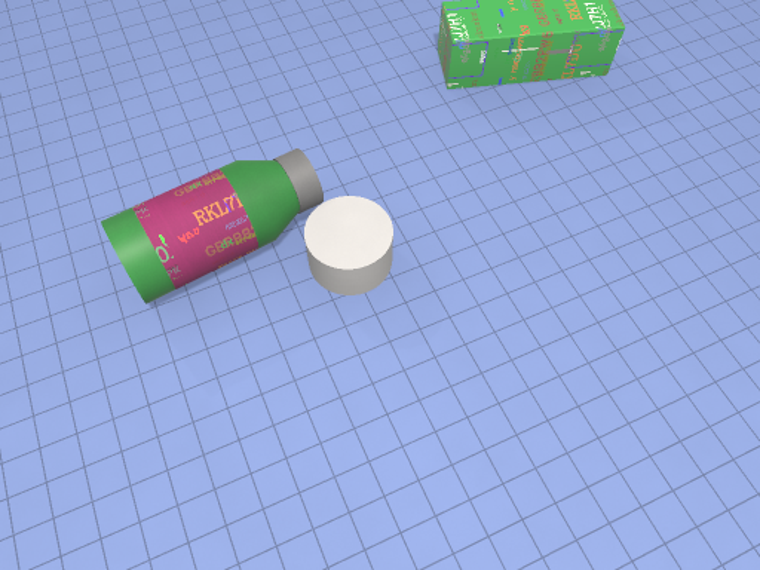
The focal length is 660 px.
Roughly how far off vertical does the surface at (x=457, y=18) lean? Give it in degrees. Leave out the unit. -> 90
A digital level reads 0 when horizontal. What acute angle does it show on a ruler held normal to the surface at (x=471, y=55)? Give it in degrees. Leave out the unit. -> 0
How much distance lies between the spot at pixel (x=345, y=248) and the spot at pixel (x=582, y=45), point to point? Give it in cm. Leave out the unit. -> 19
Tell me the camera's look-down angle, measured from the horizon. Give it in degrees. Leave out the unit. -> 60
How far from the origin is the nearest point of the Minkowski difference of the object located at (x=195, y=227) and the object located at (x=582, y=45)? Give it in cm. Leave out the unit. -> 11
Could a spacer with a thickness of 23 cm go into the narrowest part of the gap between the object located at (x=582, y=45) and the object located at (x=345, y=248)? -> No
